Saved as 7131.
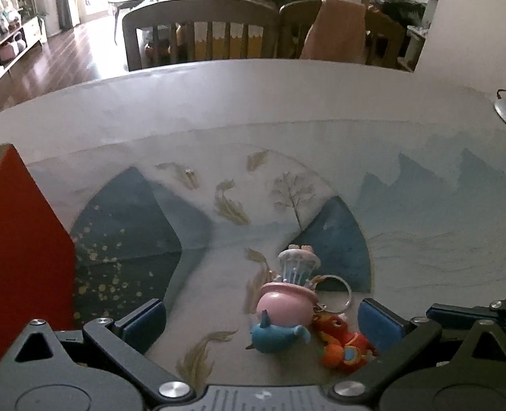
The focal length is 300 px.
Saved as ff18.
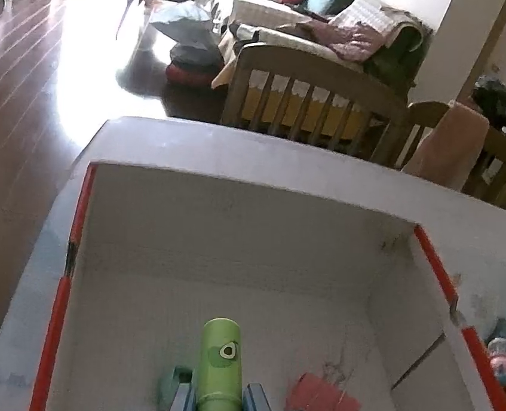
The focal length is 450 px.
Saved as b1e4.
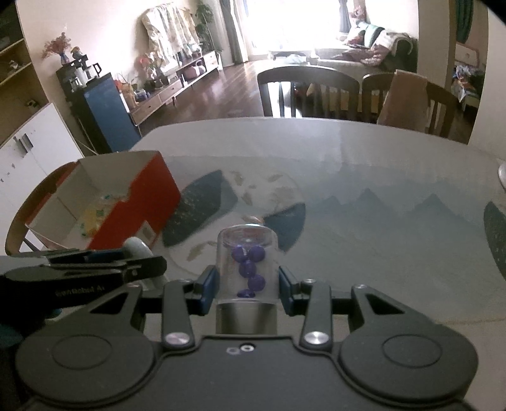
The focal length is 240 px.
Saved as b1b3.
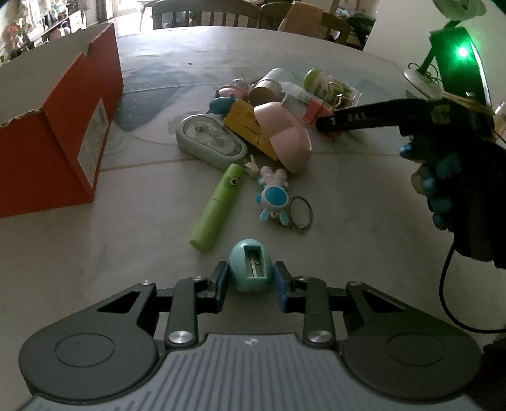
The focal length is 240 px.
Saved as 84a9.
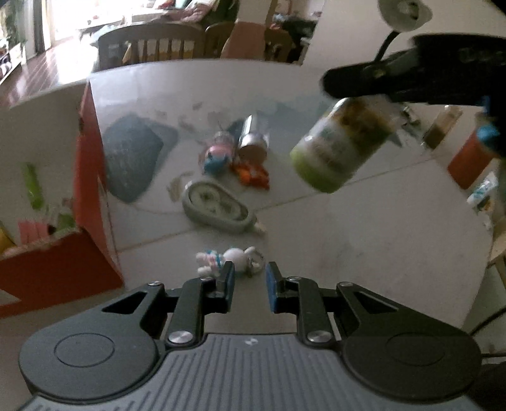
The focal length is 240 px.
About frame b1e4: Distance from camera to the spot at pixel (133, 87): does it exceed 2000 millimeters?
Yes.
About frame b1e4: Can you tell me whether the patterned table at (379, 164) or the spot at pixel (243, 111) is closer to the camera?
The patterned table at (379, 164).
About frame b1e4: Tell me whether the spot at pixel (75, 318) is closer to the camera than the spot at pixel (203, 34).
Yes.
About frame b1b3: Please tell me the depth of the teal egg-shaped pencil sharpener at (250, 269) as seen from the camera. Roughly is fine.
About 141 millimeters.
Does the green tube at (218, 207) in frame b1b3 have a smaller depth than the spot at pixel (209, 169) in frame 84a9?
Yes.
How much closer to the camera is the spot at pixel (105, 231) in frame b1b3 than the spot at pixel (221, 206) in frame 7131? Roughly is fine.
74 millimeters.
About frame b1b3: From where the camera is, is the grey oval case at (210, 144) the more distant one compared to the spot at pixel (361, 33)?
No.
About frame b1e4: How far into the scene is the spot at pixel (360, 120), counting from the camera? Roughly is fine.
About 860 millimeters.
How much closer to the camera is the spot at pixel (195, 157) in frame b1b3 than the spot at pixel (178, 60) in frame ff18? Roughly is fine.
2329 millimeters.
